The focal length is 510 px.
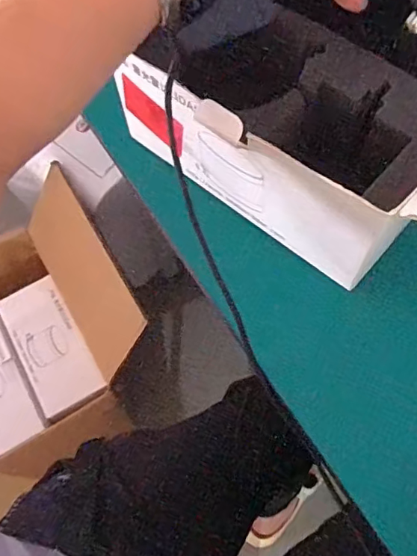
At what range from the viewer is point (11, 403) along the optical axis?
36.54 inches

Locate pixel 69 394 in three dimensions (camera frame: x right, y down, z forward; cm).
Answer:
(-26.0, 22.0, 94.6)

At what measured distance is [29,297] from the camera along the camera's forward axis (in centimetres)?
101.8

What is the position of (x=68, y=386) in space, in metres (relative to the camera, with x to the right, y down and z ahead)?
(-0.263, 0.204, 0.948)

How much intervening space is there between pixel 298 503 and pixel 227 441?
0.435 meters

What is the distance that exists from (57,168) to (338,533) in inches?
28.77

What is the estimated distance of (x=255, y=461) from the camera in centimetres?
63.5

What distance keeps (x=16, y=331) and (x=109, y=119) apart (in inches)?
24.17

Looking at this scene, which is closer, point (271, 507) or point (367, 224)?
point (367, 224)

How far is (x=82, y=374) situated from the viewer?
37.88 inches

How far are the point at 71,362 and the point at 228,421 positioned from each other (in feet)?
1.397

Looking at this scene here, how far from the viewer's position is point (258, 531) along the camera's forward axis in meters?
0.962

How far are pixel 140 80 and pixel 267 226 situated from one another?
15.7 cm

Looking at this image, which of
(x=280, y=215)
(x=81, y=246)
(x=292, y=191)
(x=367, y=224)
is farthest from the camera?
(x=81, y=246)

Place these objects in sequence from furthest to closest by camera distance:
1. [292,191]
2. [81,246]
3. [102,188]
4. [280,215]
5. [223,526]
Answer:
[81,246] > [102,188] > [223,526] > [280,215] > [292,191]

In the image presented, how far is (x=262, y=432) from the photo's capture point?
25.36 inches

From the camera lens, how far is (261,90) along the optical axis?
391mm

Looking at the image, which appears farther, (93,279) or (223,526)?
(93,279)

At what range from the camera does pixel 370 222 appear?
33.7cm

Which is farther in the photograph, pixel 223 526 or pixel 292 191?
pixel 223 526

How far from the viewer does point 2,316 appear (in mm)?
998

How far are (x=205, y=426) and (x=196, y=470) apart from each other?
5.4 centimetres

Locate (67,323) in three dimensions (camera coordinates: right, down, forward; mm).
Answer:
(-274, 90, 988)
